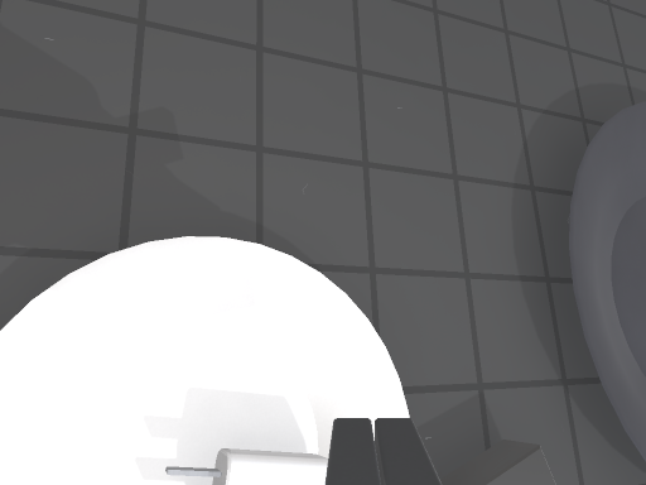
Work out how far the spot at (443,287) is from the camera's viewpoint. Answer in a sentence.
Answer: The z-distance from the camera to the spot at (443,287) is 22.3 centimeters.
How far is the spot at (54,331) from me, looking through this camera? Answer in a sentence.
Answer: In this image, the depth of the spot at (54,331) is roughly 14.7 centimeters.
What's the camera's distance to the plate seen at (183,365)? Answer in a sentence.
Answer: In camera coordinates, the plate seen at (183,365) has a depth of 16.8 centimeters.
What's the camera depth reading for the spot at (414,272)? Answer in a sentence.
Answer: The spot at (414,272) sits 21.9 centimeters from the camera.
